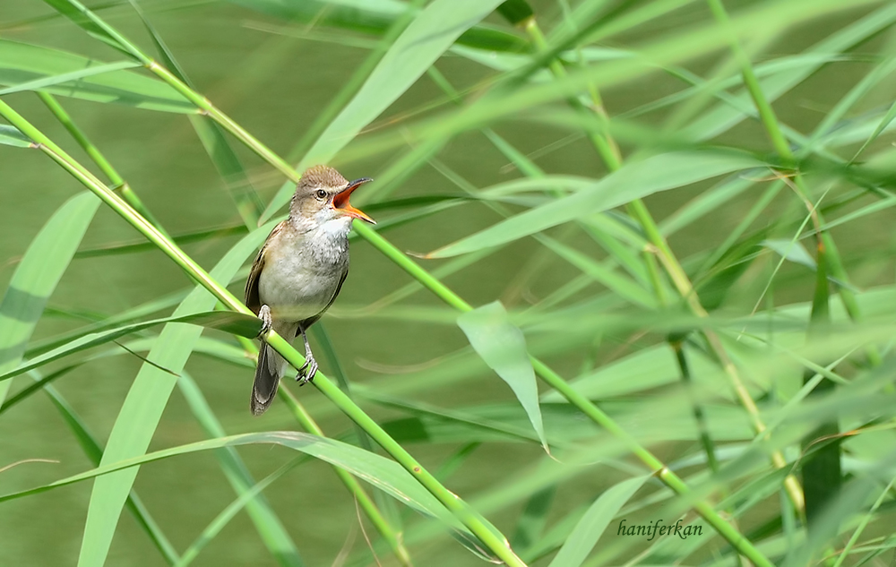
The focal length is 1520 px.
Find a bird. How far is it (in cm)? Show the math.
Pixel: (301, 273)
Endpoints: (254, 415), (333, 169)
Span in pixels = sqrt((333 - 254)^2 + (415 - 169)^2) = 258 px
Physical span ≈ 15.5 cm
Depth = focal length * physical span / span in pixels = 1520 * 15.5 / 258 = 91.3 cm
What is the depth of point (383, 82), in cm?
60.9
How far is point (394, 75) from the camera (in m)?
0.611
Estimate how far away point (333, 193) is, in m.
0.924
